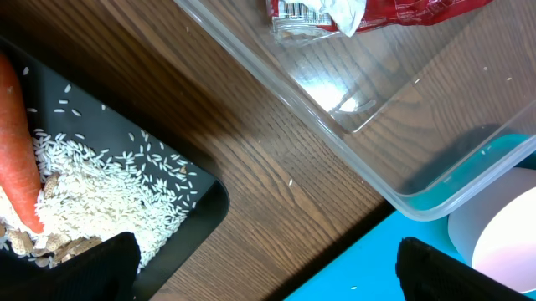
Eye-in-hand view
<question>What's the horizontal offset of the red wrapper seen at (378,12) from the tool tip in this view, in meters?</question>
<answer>right: 0.065m</answer>
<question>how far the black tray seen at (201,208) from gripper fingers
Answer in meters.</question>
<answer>0.135m</answer>
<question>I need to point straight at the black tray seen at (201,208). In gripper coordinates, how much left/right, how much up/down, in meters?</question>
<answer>left: 0.054m, down: 0.065m</answer>
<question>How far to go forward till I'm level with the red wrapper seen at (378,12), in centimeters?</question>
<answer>10.9cm</answer>
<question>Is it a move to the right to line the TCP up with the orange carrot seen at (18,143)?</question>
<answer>no</answer>
